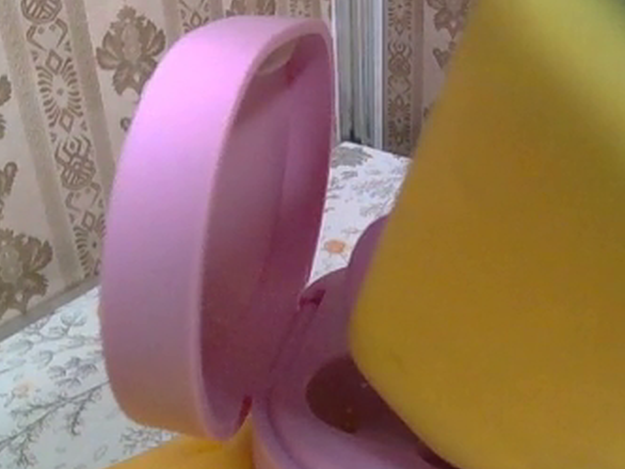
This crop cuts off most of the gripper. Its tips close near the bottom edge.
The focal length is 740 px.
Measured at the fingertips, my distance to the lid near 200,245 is 5.3 centimetres.
